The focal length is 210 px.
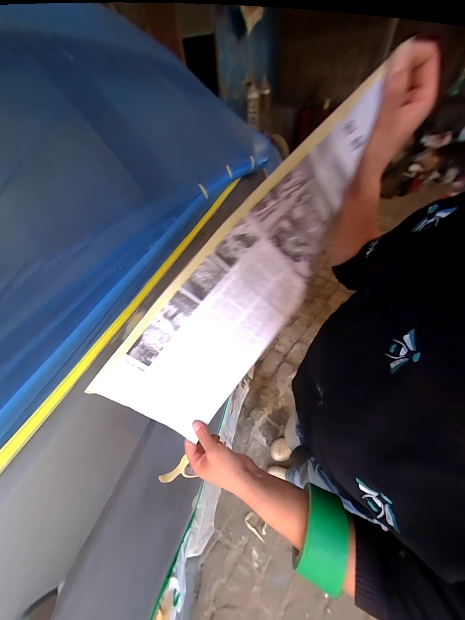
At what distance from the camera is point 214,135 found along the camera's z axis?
83.8cm

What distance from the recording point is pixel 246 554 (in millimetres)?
989

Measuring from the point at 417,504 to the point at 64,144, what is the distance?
0.757 metres

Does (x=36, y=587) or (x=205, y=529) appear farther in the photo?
(x=205, y=529)

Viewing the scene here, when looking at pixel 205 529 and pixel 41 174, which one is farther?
pixel 205 529

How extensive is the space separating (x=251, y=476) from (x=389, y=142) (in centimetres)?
48.4

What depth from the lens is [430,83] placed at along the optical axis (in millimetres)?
219

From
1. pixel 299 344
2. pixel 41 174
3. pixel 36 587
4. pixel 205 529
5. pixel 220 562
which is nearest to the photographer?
pixel 36 587

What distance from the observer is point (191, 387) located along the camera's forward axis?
0.365m

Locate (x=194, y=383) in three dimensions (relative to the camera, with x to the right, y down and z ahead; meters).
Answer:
(-0.067, 0.131, 0.367)

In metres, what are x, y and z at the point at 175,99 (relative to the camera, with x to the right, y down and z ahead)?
(-0.204, -0.750, 0.738)

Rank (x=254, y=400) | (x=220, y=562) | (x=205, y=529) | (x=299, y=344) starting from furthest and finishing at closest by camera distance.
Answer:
(x=299, y=344) > (x=254, y=400) > (x=220, y=562) > (x=205, y=529)

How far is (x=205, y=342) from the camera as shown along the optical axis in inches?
13.90

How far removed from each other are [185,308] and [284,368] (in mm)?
1376

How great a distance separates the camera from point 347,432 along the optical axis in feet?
0.733

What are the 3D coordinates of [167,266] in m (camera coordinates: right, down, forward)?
(-0.179, -0.120, 0.570)

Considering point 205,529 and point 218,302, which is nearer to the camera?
point 218,302

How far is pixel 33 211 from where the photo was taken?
54.4cm

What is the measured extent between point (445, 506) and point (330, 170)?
0.334 metres

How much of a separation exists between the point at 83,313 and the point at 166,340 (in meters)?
0.208

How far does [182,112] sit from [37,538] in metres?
1.158

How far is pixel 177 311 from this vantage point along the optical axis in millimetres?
314

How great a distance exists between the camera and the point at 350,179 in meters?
0.273
